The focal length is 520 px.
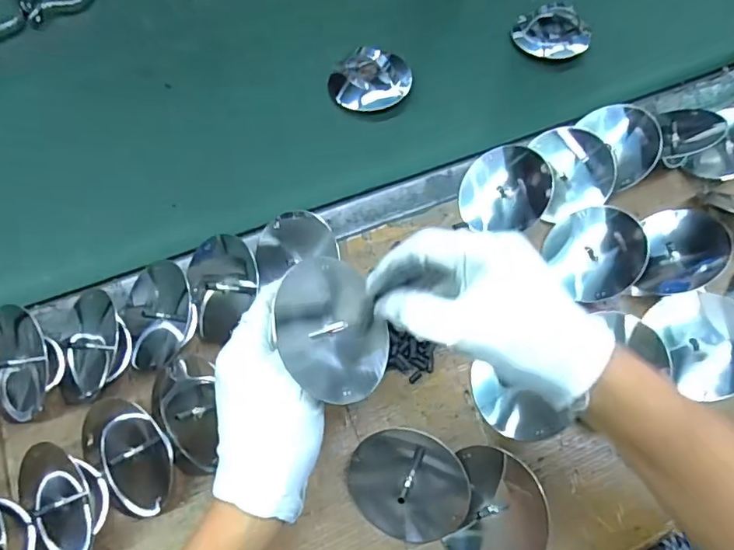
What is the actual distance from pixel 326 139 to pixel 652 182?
0.33 metres

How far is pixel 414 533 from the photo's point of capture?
359 millimetres

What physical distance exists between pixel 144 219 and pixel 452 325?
325 mm

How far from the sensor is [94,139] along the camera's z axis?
486mm

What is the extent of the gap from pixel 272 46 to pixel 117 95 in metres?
0.16

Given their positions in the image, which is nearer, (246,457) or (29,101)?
(246,457)

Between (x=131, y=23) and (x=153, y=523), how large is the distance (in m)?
0.49

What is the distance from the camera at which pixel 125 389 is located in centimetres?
39.7

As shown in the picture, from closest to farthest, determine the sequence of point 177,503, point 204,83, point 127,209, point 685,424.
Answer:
point 685,424 < point 177,503 < point 127,209 < point 204,83

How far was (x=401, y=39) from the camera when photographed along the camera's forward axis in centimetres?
59.0

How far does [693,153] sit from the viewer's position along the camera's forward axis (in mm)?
508

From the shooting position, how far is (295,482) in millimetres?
279

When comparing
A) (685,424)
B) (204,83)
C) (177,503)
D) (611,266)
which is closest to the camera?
(685,424)

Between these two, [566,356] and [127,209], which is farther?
[127,209]

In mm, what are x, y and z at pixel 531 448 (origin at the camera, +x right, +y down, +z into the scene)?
(128, 135, 406)

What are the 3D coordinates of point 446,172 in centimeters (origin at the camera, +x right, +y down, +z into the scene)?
(7.7, -9.9, 50.2)

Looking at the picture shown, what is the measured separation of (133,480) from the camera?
370mm

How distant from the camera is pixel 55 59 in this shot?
527mm

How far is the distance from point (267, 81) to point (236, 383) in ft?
1.21

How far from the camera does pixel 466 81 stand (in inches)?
22.50

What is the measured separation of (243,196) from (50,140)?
180 millimetres

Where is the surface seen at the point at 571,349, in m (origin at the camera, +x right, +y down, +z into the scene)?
(0.107, 0.039, 0.273)

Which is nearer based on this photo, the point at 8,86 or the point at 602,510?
the point at 602,510
